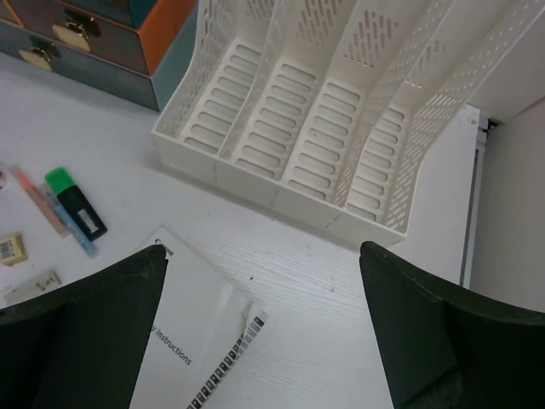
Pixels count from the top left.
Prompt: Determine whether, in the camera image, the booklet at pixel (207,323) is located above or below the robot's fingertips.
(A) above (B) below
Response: (B) below

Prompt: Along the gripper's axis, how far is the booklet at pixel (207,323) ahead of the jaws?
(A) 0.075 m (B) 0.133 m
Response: (A) 0.075 m

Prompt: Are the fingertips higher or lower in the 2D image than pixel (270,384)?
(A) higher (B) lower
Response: (A) higher

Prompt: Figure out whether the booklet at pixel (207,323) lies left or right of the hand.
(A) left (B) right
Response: (A) left

